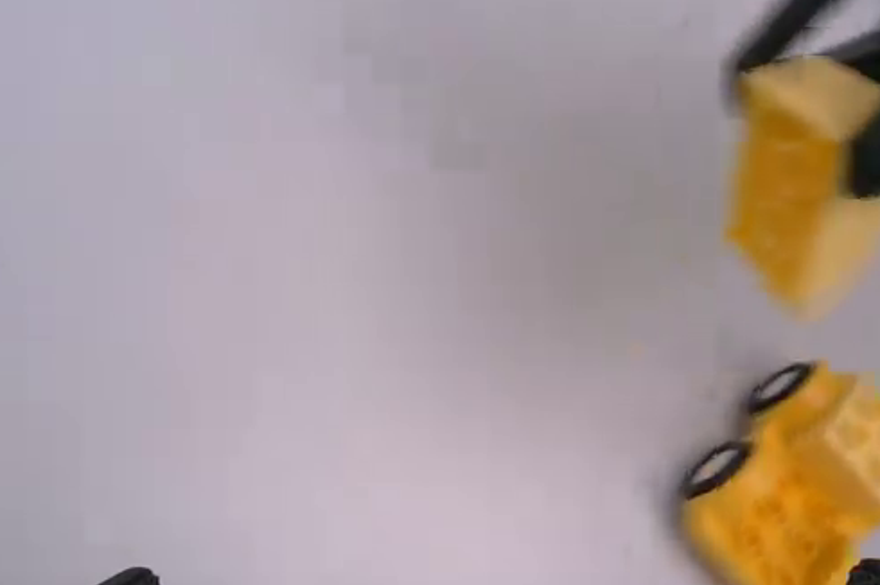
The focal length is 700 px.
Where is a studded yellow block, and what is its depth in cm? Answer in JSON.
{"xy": [807, 235], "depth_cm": 14.6}
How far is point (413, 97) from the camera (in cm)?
26.0
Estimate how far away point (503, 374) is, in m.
0.233
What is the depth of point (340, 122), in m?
0.243
